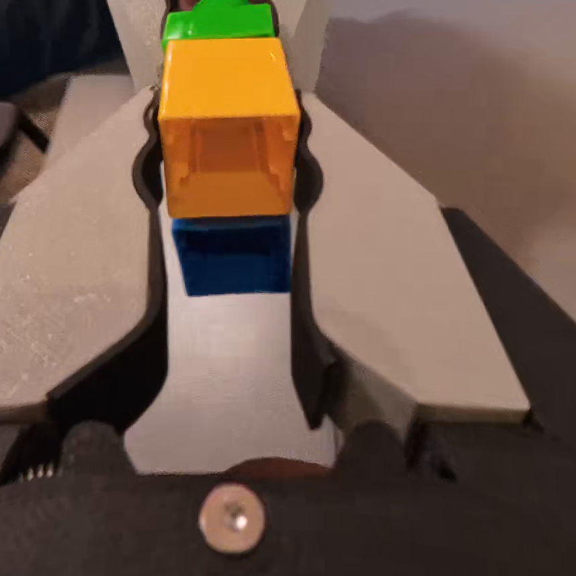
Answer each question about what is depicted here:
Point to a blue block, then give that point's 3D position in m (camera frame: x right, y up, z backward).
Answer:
(231,259), at (-0.015, 0.008, -0.142)

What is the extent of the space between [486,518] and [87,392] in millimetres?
44

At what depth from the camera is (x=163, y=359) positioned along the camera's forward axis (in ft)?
0.272

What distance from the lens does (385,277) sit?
0.084 meters

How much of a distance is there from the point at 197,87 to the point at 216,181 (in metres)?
0.022

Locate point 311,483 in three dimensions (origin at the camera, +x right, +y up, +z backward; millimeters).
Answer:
(2, -18, -60)

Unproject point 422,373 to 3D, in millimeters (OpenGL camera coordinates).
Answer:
(16, -9, -74)

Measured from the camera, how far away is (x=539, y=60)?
0.814 ft

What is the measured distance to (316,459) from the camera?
20.9 cm

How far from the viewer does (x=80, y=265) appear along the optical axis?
0.080m

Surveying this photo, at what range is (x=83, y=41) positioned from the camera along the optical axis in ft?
1.019

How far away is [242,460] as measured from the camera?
21.4 cm

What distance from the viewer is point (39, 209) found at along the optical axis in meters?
0.088

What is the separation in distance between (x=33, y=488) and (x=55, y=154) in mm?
296

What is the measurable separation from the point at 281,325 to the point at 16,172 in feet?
4.776
